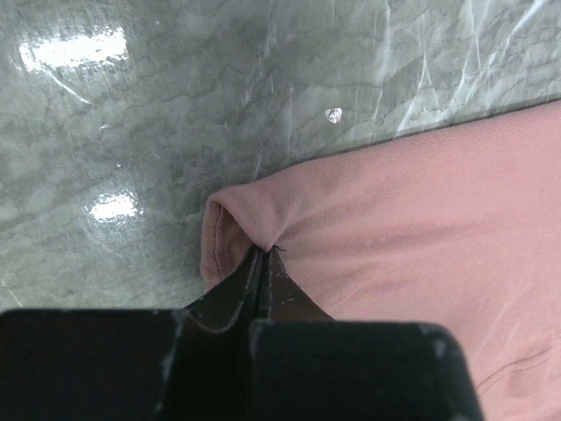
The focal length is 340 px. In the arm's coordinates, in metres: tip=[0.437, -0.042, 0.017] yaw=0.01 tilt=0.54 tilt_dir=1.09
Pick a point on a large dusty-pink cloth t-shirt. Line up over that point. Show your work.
Large dusty-pink cloth t-shirt: pixel (421, 218)
Where the gripper would land: (263, 248)
Error right in the image ≈ 0.076 m
Error up in the image ≈ 0.008 m
Image right, in the arm's axes = (cos(yaw), sin(yaw)) = (cos(0.01), sin(0.01)) = (1.000, 0.010)
Image up, in the arm's axes = (-sin(yaw), cos(yaw)) = (-0.010, 1.000)
Move = error right * image right + error up * image up = 0.076 * (1.000, 0.010) + 0.008 * (-0.010, 1.000) = (0.076, 0.009) m
Goal = tip + move = (0.437, -0.042) + (0.076, 0.009) = (0.513, -0.033) m
Distance to move = sqrt(0.076^2 + 0.009^2) = 0.077 m
Lined up before moving (within 0.02 m)? 0.077 >= 0.02, so no
